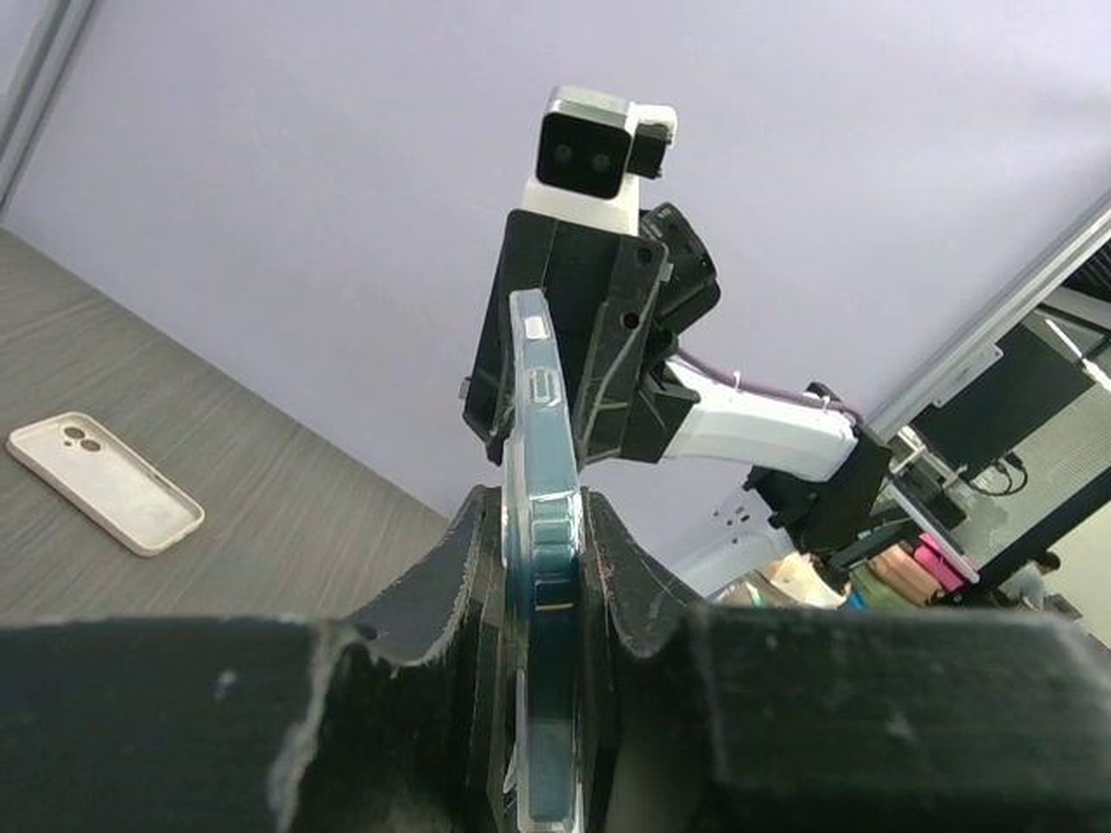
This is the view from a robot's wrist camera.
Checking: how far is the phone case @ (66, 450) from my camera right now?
0.57 m
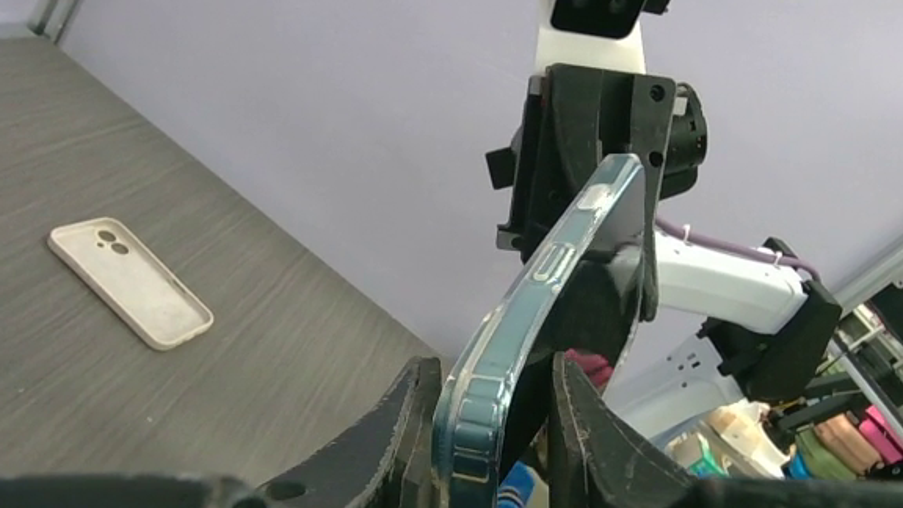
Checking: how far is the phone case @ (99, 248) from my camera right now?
0.57 m
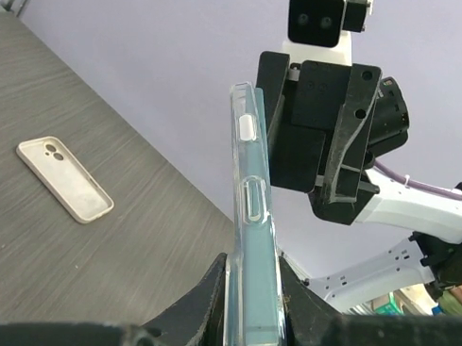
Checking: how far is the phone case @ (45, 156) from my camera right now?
0.56 m
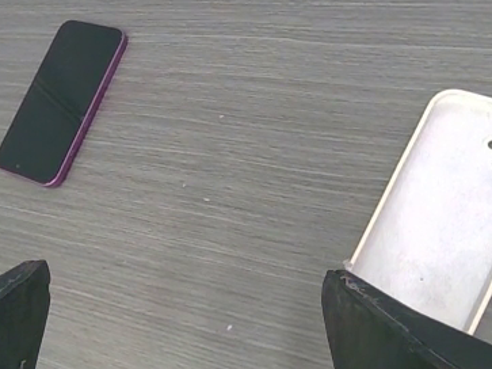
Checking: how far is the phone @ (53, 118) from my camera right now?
0.44 m
